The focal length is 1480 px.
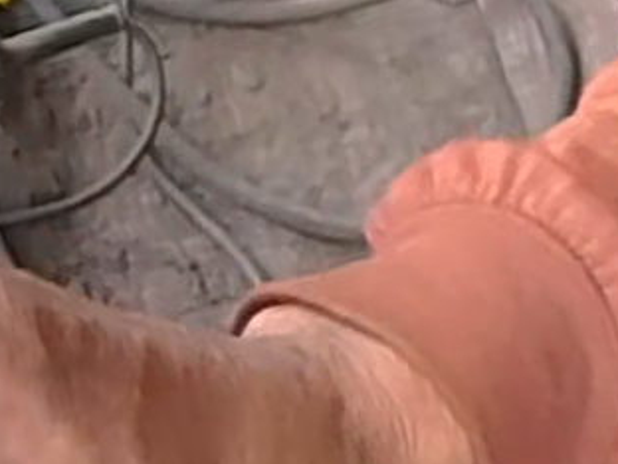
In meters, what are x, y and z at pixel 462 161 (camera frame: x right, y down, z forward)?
(0.029, -0.014, 0.293)

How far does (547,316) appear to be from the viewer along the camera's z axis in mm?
266

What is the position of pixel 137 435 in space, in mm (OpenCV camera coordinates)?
(-24, 29, 209)

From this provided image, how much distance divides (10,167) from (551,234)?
493 millimetres

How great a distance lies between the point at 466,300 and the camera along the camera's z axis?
0.265m

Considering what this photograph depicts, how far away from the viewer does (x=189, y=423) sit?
218 millimetres

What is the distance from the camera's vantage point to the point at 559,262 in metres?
0.269

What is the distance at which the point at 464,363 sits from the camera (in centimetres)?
25.5

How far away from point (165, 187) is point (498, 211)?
50.5 centimetres

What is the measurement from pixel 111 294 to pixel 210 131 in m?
0.123

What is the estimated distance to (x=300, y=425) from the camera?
9.15 inches

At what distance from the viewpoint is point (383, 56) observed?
0.862 meters

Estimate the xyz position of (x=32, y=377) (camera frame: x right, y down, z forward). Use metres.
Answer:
(-0.037, 0.020, 0.199)

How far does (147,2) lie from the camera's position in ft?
2.789

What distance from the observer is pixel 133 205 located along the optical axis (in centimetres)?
76.2

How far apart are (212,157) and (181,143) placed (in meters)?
0.018

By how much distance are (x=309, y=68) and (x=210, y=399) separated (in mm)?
634

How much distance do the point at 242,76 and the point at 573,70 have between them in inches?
6.96
